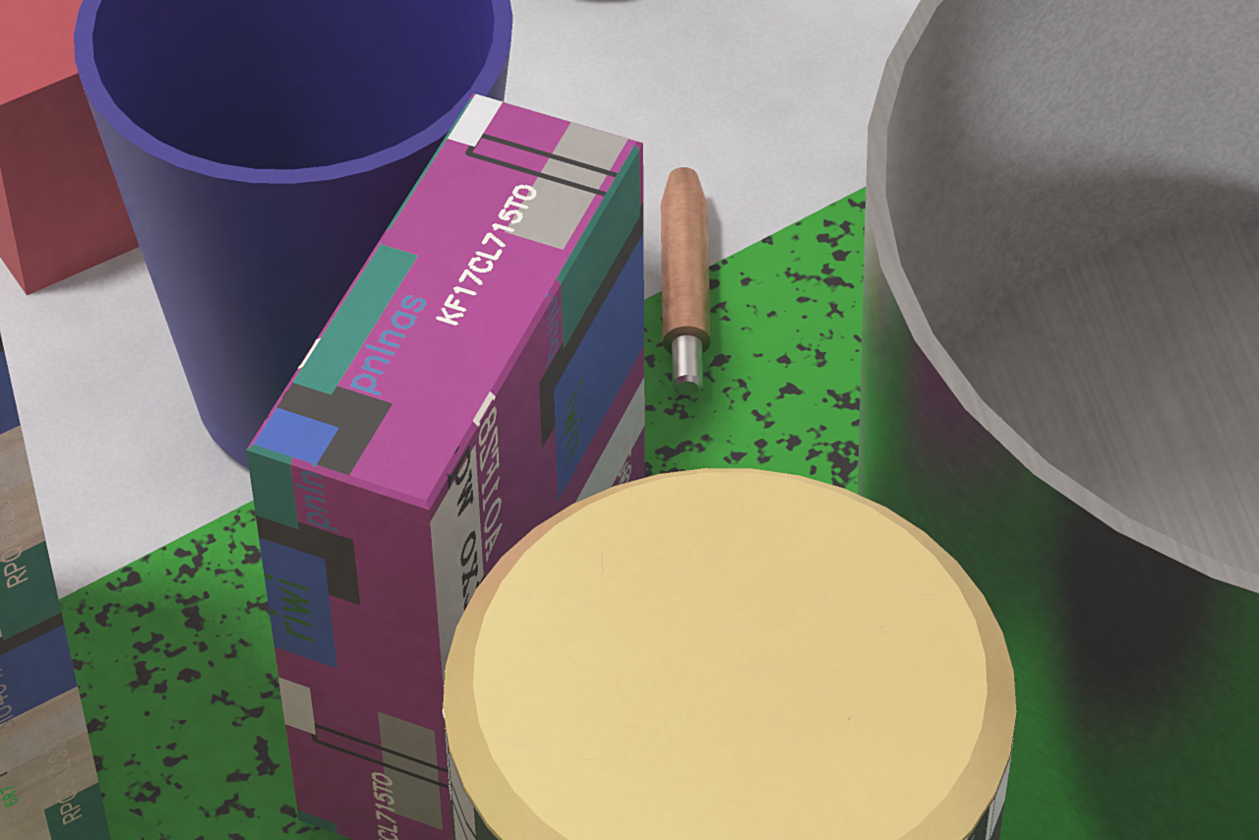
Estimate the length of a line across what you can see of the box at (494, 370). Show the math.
Physical span ≈ 11.1 cm
Edges: (290, 756), (619, 135)
Span in the image = √((619 − 290)² + (756 − 135)²) = 703 px
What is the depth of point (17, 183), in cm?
61.6
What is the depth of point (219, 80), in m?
0.594
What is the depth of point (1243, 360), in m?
0.617
